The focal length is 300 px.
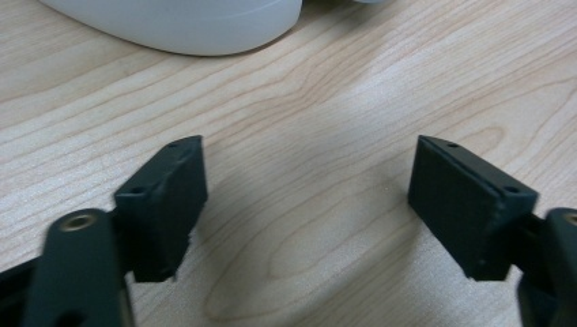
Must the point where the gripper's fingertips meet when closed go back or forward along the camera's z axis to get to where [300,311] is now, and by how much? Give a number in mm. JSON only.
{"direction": "back", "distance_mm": 19}

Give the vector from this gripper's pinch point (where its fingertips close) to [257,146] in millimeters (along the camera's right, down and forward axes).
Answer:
(-16, -2, 6)

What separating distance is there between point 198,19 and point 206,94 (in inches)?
1.12

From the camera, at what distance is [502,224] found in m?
0.06

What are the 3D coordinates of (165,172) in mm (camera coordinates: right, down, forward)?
(-29, 2, 70)

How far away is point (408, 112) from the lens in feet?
0.40

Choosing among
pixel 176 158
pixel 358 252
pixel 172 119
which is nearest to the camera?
pixel 176 158

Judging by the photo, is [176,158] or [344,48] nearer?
[176,158]

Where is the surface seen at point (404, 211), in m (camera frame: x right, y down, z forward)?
(0.040, 0.017, 0.102)

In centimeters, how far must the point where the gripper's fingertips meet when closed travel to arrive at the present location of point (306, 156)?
0.5

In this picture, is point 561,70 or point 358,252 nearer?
point 358,252

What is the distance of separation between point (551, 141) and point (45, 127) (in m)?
0.20

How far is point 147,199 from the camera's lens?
0.06 meters

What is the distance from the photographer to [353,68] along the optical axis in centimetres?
13.0

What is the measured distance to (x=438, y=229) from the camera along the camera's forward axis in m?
0.08

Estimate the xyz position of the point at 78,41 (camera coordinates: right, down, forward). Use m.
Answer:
(-0.097, -0.056, 0.135)

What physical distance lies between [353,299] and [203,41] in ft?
0.37

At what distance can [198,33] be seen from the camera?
0.389 feet

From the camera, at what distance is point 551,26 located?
0.465 ft

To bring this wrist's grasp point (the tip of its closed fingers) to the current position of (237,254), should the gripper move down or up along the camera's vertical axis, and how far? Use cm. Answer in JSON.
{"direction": "down", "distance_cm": 3.4}

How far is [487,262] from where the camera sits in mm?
68

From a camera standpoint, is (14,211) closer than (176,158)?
No

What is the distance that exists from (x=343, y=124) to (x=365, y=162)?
18mm

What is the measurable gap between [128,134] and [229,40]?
0.06 metres

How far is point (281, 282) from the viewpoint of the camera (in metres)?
0.09

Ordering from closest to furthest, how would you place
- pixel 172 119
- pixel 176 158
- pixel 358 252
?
pixel 176 158
pixel 358 252
pixel 172 119

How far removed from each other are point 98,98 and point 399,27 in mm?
139
